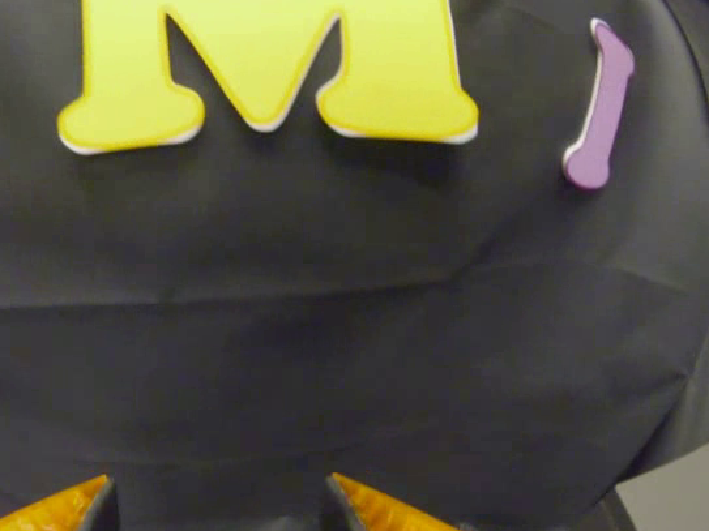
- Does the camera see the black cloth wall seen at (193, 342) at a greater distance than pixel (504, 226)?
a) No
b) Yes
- a)
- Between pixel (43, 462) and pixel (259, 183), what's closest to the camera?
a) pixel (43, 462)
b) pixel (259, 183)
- b)
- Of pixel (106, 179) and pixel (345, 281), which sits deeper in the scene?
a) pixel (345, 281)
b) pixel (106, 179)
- a)
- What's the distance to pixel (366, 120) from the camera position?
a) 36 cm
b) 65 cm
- a)
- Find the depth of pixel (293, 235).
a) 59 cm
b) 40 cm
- b)
